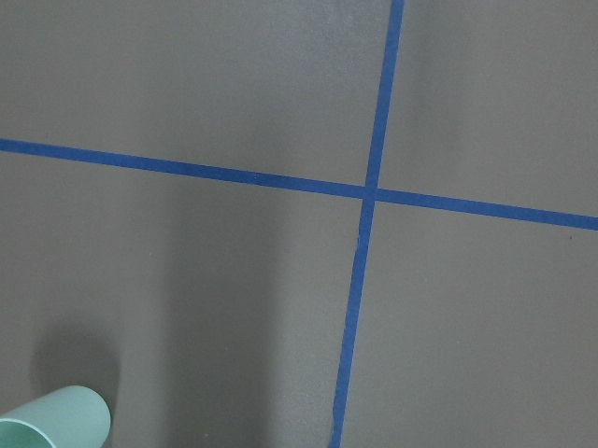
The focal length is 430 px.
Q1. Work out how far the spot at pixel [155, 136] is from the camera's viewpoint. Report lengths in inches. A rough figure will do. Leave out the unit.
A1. 14

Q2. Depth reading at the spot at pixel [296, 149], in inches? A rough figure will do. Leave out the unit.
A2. 14

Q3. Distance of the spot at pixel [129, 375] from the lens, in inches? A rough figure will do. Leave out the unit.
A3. 14

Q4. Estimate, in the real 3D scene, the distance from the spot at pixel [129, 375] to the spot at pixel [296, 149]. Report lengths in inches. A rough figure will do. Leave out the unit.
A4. 9

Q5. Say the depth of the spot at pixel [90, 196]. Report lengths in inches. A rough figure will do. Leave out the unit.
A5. 14

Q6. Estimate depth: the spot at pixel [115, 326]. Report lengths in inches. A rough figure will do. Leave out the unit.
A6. 14

